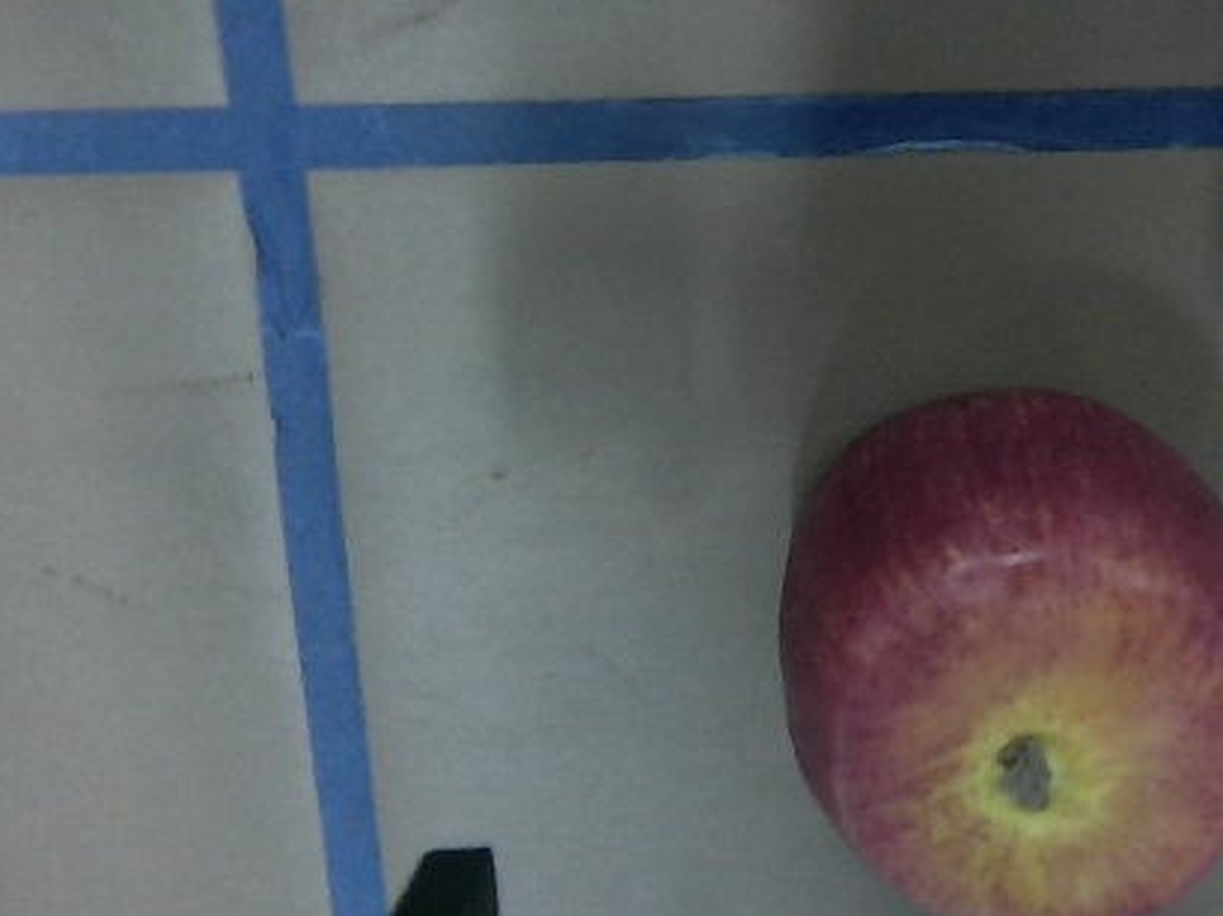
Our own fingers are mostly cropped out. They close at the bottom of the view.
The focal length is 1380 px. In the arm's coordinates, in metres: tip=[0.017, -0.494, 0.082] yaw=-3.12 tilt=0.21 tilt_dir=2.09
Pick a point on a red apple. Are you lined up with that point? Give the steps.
Red apple: at (1028, 640)
Spot straight below the gripper: (872, 732)
Offset right in the picture: about 0.021 m
Offset up in the picture: about 0.014 m
Picture right, in the arm's axes = (cos(yaw), sin(yaw)) = (cos(-3.12), sin(-3.12)) = (-1.000, -0.022)
Picture up, in the arm's axes = (-sin(yaw), cos(yaw)) = (0.022, -1.000)
Move = offset right * picture right + offset up * picture up = 0.021 * (-1.000, -0.022) + 0.014 * (0.022, -1.000) = (-0.021, -0.014) m
New position = tip + move = (0.017, -0.494) + (-0.021, -0.014) = (-0.004, -0.508) m
Length of the move = sqrt((-0.021)^2 + (-0.014)^2) = 0.025 m
Lined up (within 0.02 m)? 0.025 >= 0.02, so no
